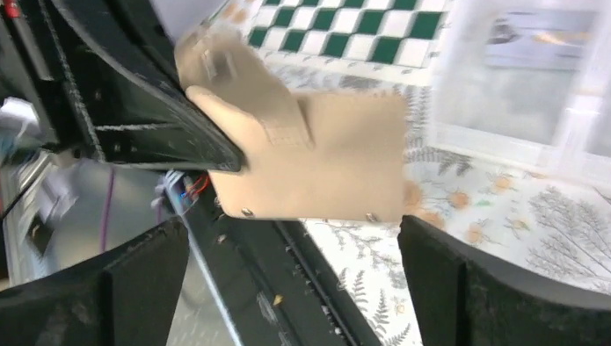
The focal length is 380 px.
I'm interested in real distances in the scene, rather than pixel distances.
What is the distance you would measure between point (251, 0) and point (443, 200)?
0.45 metres

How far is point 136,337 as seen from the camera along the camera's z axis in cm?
10.0

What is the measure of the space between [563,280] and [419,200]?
14.3 cm

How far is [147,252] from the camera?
10.7 cm

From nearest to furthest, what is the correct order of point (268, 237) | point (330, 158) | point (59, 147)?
point (330, 158)
point (59, 147)
point (268, 237)

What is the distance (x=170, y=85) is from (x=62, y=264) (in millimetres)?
683

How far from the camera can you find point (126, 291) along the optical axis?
3.69 inches

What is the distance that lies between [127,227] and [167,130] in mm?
507

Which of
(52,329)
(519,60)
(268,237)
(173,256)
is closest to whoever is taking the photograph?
(52,329)

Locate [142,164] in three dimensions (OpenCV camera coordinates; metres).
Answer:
(-0.087, -0.004, 0.200)

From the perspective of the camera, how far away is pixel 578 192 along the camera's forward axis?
0.34m

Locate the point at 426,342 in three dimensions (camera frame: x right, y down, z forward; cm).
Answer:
(3.9, 5.4, 12.1)

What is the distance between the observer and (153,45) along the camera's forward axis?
187mm

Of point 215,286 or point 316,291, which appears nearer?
point 316,291

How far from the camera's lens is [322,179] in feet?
0.60

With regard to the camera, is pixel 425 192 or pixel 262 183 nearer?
pixel 262 183

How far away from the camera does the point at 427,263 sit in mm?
119

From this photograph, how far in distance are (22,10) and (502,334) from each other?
206mm

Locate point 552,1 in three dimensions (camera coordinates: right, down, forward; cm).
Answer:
(23.8, -16.6, 37.1)

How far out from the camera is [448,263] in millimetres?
102

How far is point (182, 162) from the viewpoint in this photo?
19.7 cm

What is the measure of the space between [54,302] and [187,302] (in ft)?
1.63

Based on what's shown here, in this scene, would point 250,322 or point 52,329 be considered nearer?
point 52,329
